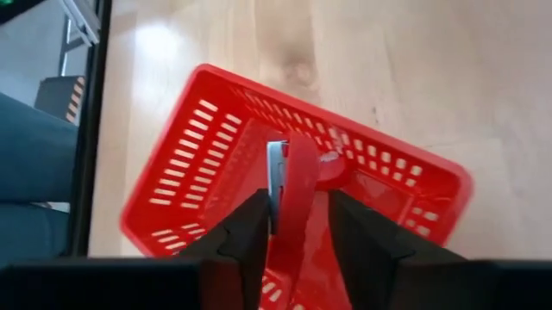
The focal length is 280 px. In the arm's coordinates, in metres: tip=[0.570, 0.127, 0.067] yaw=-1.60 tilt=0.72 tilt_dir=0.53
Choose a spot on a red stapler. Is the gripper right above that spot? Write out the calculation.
Red stapler: at (297, 198)
Going straight down, the gripper lands at: (302, 202)
Gap right in the image ~ 0.006 m
Gap up in the image ~ -0.001 m
Image right, in the arm's axes = (cos(yaw), sin(yaw)) = (cos(-1.60), sin(-1.60)) = (-0.029, -1.000)
Image up, in the arm's axes = (-sin(yaw), cos(yaw)) = (1.000, -0.029)
Move = gap right * image right + gap up * image up = 0.006 * (-0.029, -1.000) + (-0.001) * (1.000, -0.029) = (-0.001, -0.006) m
Target = tip + move = (0.570, 0.127) + (-0.001, -0.006) = (0.569, 0.121) m
Distance to move = sqrt((-0.001)**2 + (-0.006)**2) = 0.006 m
Lined up (within 0.02 m)? 0.006 < 0.02, so yes
